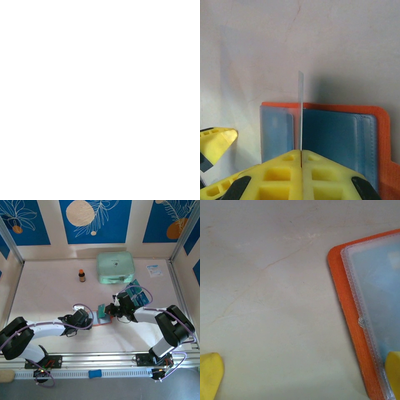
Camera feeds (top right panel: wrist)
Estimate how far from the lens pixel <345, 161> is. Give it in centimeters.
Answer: 10.6 centimeters
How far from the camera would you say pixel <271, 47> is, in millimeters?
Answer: 182 millimeters
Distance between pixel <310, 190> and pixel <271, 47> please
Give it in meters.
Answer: 0.159 meters
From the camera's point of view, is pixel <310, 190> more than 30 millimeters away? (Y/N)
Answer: Y
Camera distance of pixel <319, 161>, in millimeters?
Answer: 77 millimeters
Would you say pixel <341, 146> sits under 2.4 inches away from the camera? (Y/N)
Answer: N
